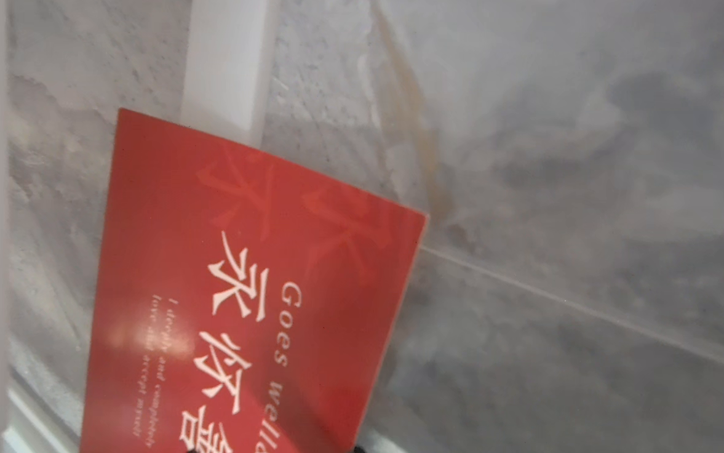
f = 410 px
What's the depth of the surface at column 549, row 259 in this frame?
89 millimeters.
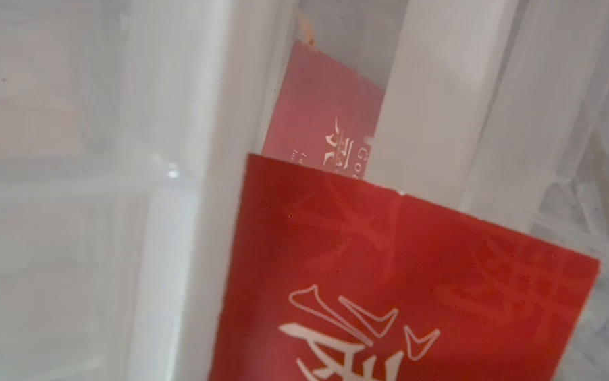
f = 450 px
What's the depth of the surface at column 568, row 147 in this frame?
149 millimeters.
